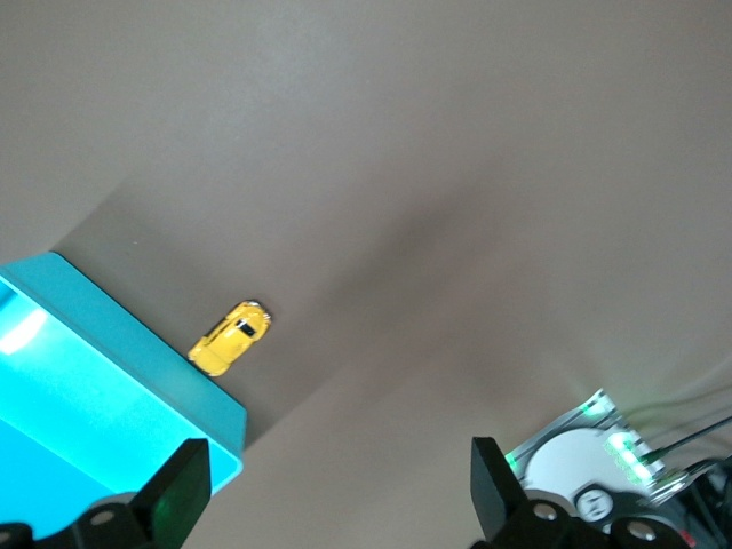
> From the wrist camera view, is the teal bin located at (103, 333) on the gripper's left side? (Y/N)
Y
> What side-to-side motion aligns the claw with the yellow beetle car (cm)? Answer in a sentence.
It's 15.4 cm to the left.
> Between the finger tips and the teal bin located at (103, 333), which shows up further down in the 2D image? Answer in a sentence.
The finger tips are further down in the 2D image.
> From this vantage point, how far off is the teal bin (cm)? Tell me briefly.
45.4 cm or so.
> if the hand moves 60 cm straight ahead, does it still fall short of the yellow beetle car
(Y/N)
N
